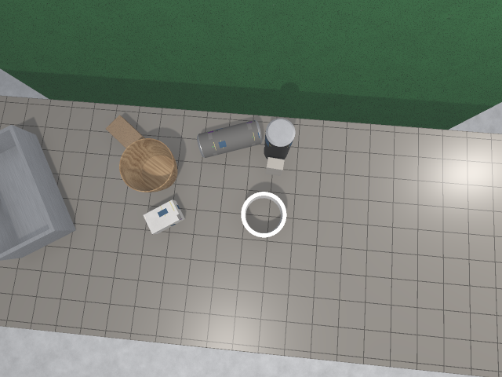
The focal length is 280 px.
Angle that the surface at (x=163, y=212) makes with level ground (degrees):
0 deg
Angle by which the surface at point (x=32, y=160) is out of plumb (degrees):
0 deg
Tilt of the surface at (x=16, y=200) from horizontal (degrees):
0 deg
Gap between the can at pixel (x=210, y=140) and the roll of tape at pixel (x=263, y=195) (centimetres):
10.4 cm
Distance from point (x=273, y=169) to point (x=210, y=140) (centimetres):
14.4 cm
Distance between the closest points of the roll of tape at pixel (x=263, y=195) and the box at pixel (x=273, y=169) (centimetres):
4.6 cm
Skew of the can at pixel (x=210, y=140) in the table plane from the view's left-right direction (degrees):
14 deg
